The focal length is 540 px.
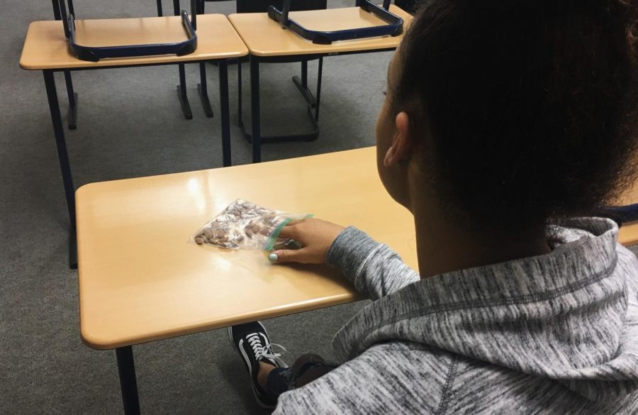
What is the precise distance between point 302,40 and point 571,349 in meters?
1.72

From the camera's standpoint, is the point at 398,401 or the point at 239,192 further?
the point at 239,192

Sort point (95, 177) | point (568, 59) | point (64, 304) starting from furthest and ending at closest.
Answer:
point (95, 177)
point (64, 304)
point (568, 59)

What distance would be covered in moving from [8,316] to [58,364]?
0.30 metres

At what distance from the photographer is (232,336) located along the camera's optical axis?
1.71m

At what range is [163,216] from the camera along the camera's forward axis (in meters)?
1.16

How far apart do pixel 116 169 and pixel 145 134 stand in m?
0.36

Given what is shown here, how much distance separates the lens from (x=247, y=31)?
2096 millimetres

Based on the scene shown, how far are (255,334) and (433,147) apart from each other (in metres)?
1.25

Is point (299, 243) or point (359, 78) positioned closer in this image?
point (299, 243)

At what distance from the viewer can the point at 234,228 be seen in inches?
44.5

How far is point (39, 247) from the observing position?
2.08 meters

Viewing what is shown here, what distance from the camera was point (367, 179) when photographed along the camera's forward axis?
4.38 ft

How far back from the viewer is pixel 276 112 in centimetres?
316

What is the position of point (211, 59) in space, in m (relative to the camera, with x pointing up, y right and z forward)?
(0.52, -0.38, 1.91)

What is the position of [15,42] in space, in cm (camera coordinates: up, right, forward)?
(114, -210, 376)

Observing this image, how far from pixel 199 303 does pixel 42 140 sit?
2.20 m

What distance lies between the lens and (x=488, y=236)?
601 mm

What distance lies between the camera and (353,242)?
102 centimetres

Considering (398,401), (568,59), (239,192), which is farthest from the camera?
(239,192)

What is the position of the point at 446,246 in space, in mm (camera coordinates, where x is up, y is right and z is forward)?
(-47, 153, 648)

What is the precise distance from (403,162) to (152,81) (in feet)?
10.1

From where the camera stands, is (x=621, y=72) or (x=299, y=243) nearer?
(x=621, y=72)
